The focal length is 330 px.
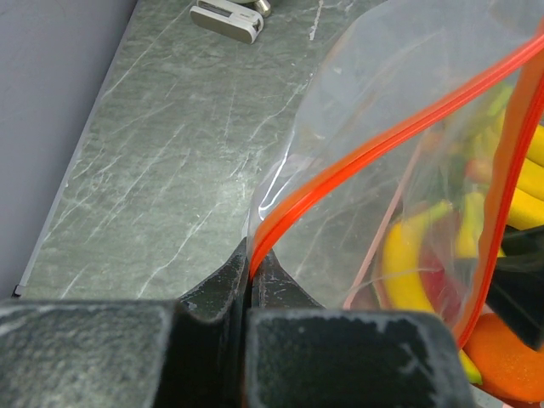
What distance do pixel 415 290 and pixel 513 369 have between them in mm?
104

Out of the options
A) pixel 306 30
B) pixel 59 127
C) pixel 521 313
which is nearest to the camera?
pixel 521 313

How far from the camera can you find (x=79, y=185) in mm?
432

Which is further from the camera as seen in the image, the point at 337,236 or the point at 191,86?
the point at 191,86

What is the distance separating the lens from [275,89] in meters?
0.458

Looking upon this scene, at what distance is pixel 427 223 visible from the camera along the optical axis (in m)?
0.326

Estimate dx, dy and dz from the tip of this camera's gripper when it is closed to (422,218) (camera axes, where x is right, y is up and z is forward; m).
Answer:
(0.149, 0.006, 0.179)

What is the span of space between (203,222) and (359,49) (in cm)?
32.0

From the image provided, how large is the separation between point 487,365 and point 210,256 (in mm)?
298

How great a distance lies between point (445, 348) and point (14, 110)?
0.485 m

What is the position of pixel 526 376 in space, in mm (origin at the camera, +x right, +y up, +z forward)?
(218, -146, 282)

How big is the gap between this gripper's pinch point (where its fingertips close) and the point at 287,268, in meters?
0.243

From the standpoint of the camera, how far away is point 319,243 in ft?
1.281

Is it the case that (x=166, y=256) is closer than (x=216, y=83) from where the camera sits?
Yes

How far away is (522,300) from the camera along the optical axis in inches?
8.46

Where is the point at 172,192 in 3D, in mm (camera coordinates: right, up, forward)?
(-125, 17, 421)

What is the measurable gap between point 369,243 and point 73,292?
35.3cm

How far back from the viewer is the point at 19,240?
1.366 ft

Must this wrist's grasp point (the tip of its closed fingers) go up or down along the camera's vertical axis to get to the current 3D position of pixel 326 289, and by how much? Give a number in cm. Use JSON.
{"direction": "down", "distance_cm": 7.5}

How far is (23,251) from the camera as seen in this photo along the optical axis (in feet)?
1.369

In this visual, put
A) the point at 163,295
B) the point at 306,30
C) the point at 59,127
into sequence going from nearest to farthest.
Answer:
the point at 163,295, the point at 59,127, the point at 306,30

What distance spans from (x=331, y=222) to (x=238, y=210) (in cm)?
11.4

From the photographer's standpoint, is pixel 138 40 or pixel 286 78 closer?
pixel 286 78

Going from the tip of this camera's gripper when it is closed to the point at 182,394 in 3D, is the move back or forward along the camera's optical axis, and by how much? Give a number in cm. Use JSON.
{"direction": "back", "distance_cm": 10.6}

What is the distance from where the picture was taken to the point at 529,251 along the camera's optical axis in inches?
9.50

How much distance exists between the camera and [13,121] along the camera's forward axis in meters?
0.382

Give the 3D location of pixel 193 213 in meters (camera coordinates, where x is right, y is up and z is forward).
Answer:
(-0.096, -0.009, 0.412)
